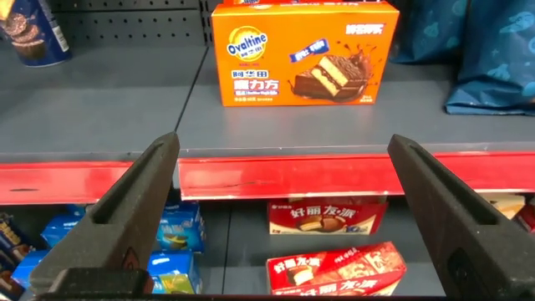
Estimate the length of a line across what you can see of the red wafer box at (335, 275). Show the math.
Actual span ≈ 25.4 cm
Opposite edges: (268, 285), (406, 266)
Span in pixels = √((406 − 268)² + (285 − 266)²) = 139 px
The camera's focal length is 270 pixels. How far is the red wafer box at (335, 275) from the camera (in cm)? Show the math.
Distance = focal length × actual span / span in pixels = 270 × 25.4 / 139 = 49.3 cm
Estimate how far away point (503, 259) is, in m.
0.065
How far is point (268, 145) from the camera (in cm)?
26.4
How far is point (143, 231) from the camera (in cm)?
8.5
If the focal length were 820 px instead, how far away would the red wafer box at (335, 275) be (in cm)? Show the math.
Distance = focal length × actual span / span in pixels = 820 × 25.4 / 139 = 149.8 cm
